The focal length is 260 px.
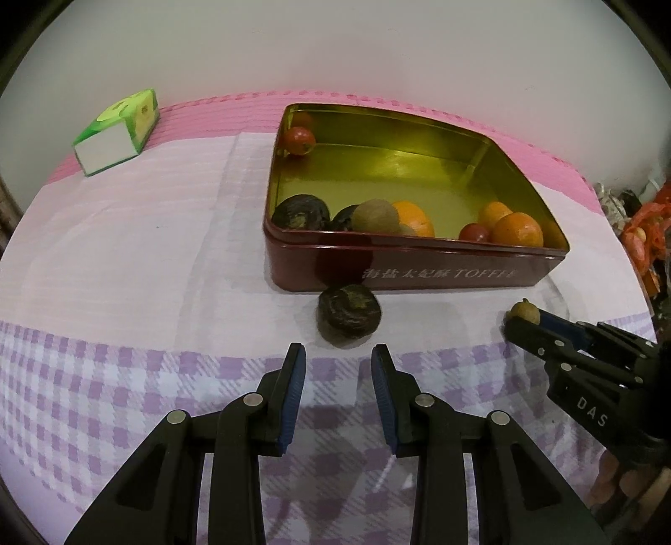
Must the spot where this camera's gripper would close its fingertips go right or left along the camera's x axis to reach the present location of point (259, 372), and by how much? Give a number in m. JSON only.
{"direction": "left", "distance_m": 0.040}

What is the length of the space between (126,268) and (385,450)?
0.212 meters

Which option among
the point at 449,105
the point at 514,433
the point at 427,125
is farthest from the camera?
the point at 449,105

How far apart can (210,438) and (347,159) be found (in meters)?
0.248

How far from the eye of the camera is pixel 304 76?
30.9 centimetres

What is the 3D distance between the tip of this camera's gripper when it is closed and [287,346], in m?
0.028

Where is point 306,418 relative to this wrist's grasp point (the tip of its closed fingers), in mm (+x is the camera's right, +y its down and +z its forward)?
(-15, 34, -12)

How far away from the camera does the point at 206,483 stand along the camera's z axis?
91 mm

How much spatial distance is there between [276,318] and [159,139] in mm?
312

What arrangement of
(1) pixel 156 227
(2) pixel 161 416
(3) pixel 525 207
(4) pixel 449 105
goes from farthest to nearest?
(4) pixel 449 105, (3) pixel 525 207, (1) pixel 156 227, (2) pixel 161 416

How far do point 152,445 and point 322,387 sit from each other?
92mm

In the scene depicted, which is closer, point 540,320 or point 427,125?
point 540,320

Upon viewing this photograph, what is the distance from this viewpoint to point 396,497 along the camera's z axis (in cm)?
9.9

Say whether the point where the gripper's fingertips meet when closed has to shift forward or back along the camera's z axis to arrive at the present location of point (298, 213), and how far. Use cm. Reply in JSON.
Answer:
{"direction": "forward", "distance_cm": 2.1}

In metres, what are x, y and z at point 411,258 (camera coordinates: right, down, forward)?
(0.040, -0.014, 0.133)

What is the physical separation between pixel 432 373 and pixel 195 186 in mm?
238

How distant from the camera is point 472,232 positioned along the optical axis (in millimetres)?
171

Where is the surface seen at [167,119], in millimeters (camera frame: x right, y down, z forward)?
(-263, -255, 274)

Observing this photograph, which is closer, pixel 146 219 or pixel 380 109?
pixel 146 219

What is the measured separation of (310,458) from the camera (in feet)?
0.354

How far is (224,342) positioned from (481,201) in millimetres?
269

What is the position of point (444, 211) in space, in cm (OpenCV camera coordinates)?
(9.9, -6.6, 21.3)

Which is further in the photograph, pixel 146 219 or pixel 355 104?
pixel 355 104

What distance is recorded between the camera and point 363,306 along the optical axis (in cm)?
13.2

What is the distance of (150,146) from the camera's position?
23.5 centimetres

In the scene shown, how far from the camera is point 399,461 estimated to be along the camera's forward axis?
110 mm

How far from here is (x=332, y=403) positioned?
124 millimetres
